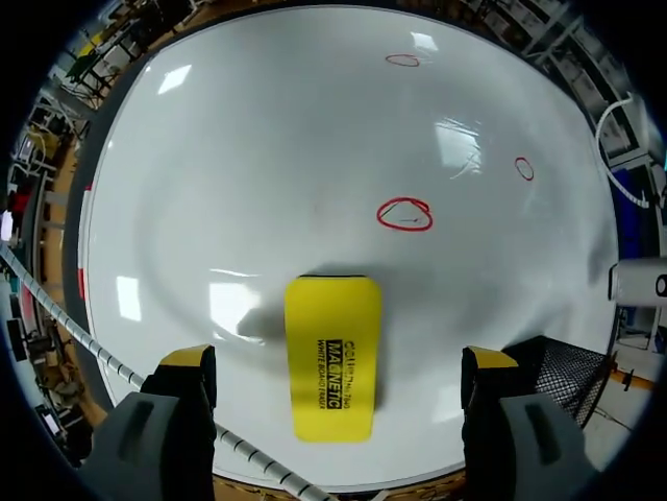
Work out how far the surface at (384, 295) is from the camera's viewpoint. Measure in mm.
About 134 mm.

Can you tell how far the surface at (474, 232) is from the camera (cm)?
About 13.7 cm.

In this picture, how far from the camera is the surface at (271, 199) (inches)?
About 5.3 in.

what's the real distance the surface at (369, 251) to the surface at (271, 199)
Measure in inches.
About 2.8 in.

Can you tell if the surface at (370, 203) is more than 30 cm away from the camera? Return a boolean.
False

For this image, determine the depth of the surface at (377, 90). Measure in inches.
About 5.5 in.

